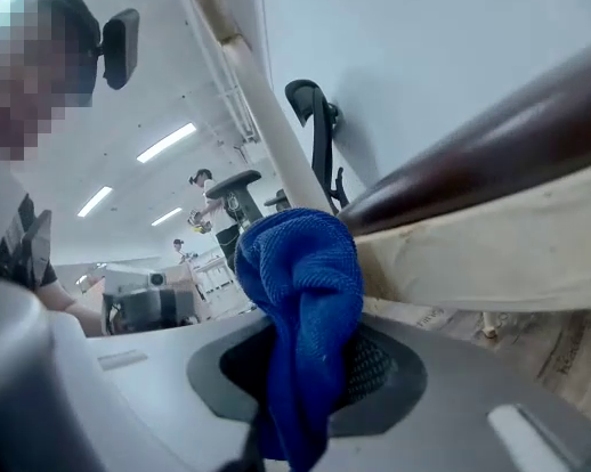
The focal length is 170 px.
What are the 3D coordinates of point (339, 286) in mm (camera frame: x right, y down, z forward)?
(20, 23, 75)

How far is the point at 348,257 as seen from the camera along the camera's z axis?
8.0 centimetres

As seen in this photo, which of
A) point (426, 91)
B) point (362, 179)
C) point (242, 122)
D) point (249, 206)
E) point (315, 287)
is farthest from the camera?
point (242, 122)

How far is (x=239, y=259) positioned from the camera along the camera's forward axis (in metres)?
0.09

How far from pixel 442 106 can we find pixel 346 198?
0.54m

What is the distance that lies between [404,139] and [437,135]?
5.75 inches

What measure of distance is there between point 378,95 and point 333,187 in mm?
457

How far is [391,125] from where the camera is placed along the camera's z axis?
517 millimetres

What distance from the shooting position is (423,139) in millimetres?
417

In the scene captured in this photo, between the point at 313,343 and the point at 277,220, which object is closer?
the point at 313,343

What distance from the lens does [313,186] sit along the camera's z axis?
0.13 meters

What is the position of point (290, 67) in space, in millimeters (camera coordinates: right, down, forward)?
(-73, -1326, 1021)

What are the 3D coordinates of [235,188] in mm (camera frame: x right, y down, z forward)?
(-234, -181, 642)

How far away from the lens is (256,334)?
0.07 m

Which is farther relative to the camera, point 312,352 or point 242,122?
point 242,122

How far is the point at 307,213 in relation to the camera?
0.09 metres

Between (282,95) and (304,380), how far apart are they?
219.0cm

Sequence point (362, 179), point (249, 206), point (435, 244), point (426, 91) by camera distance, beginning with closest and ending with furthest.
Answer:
point (435, 244), point (426, 91), point (249, 206), point (362, 179)

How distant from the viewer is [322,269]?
0.08 metres

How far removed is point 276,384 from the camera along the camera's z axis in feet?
0.24

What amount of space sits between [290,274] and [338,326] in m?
0.03

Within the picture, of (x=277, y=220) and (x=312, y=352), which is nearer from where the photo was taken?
(x=312, y=352)

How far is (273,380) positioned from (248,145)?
455.3cm
